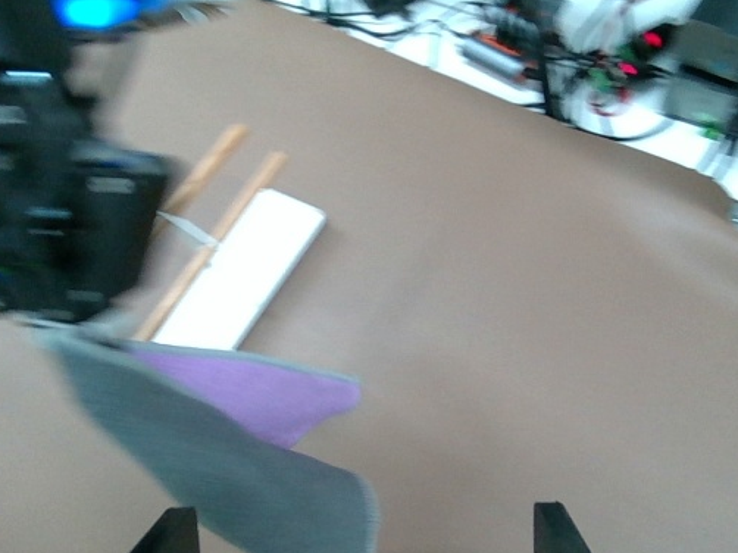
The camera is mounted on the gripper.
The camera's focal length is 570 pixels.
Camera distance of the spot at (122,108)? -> 861 mm
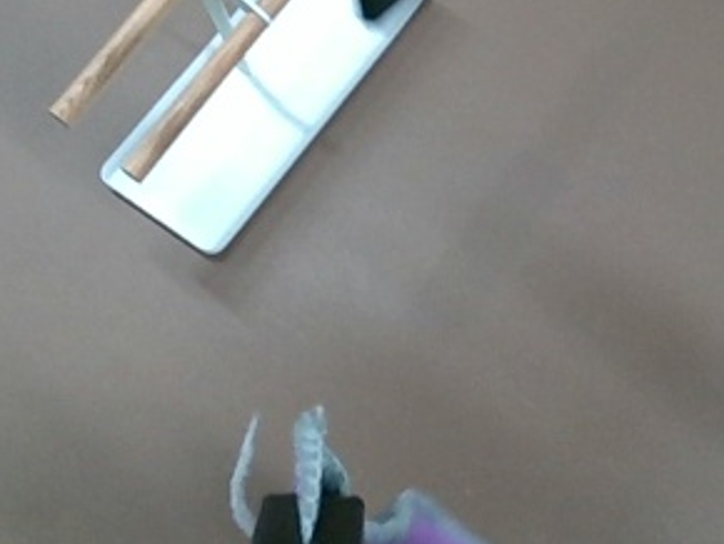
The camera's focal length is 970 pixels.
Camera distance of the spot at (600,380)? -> 554 mm
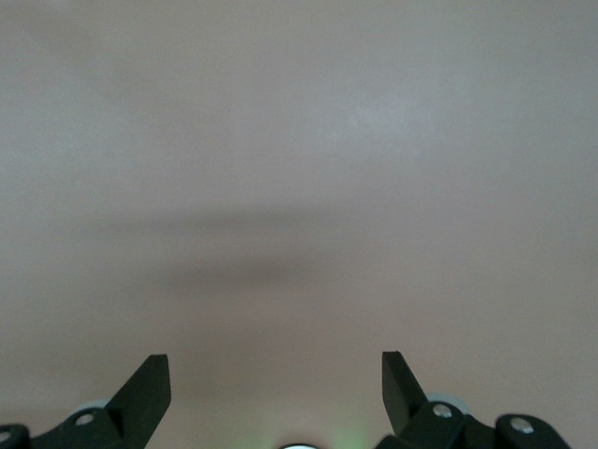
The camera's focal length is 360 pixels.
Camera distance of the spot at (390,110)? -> 583 mm
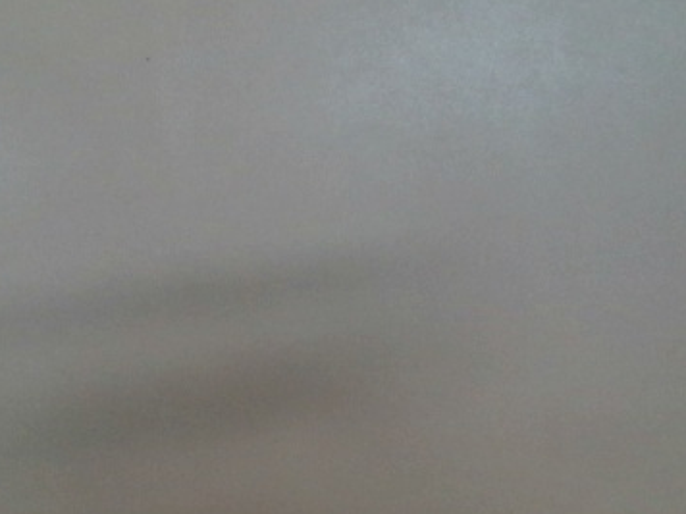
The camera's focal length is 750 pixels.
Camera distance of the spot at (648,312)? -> 630 mm
